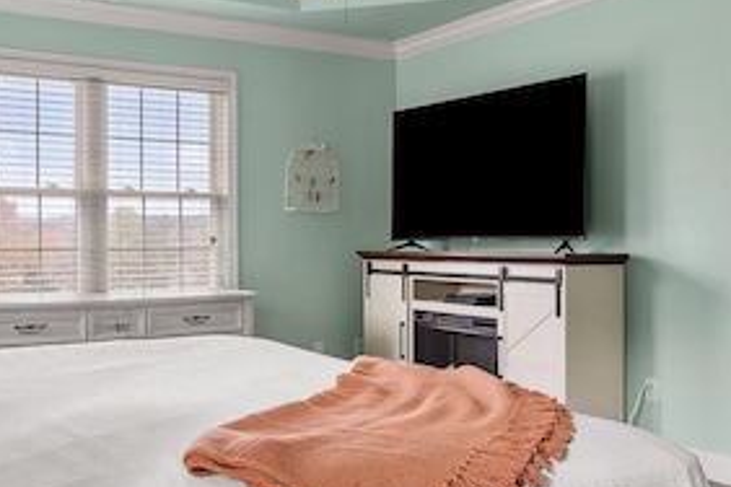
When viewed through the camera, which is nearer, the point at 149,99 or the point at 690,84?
the point at 690,84

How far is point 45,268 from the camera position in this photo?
4.54m

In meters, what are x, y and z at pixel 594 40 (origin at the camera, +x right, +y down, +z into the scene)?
(1.20, -1.09, 4.58)

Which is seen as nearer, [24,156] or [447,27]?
[24,156]

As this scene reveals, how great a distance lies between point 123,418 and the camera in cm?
188

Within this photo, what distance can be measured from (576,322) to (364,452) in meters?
2.82

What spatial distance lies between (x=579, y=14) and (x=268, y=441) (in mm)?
3788

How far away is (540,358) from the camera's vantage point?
4.21 m

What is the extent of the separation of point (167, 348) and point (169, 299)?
165 cm

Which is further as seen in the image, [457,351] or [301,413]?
[457,351]

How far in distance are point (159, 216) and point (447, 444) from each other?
368cm

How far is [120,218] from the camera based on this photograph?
4.79 m

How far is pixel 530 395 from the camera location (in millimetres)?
1948

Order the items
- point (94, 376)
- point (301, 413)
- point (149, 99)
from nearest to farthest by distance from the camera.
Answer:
point (301, 413), point (94, 376), point (149, 99)

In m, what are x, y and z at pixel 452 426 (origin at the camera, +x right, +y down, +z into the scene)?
(0.17, 0.37, 1.72)

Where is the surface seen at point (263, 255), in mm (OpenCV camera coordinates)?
(-668, 75, 5267)

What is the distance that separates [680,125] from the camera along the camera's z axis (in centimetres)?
420

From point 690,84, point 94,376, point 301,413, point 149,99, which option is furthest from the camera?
point 149,99

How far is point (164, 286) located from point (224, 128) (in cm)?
106

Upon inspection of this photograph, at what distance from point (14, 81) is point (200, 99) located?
1.13 metres

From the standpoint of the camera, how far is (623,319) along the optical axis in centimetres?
438

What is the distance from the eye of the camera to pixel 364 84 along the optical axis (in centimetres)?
571

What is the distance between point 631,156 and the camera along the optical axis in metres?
4.44
